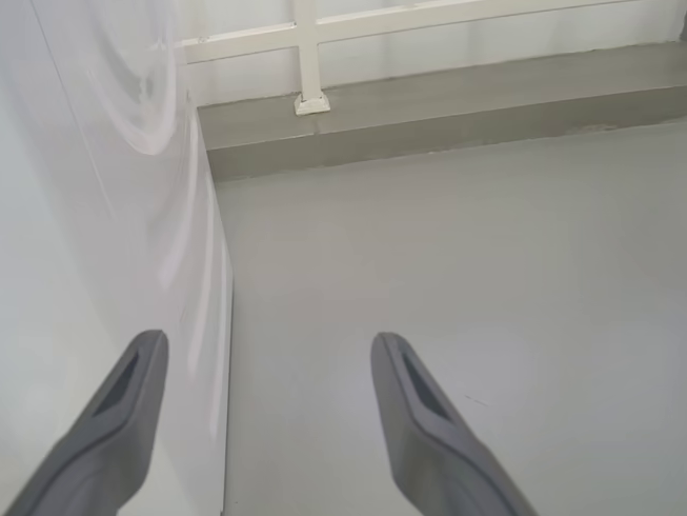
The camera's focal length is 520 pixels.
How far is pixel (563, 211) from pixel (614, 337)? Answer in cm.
26 cm

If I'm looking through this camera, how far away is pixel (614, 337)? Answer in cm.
63 cm

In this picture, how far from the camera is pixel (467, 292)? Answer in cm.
71 cm

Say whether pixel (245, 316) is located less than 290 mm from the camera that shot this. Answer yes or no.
no

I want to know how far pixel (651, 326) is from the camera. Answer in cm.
64 cm

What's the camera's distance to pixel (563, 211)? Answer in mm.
838 mm

